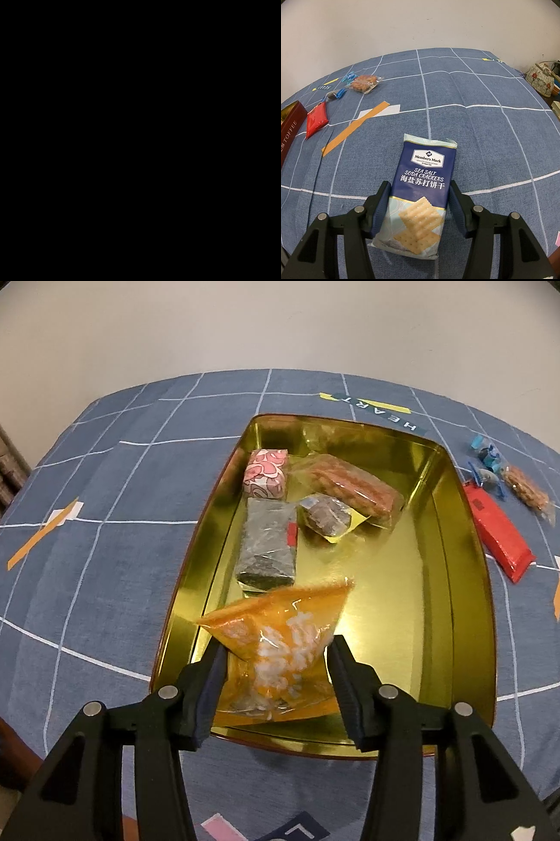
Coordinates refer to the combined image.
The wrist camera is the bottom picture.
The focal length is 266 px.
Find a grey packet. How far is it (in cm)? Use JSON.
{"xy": [271, 544], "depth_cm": 16.1}
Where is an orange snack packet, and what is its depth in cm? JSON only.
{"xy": [279, 639], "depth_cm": 10.0}
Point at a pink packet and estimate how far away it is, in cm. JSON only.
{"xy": [266, 480], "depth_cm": 19.4}
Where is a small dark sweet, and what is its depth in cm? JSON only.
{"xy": [329, 516], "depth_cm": 17.5}
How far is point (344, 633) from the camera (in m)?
0.16
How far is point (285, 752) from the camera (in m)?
0.10
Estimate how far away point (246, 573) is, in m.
0.15
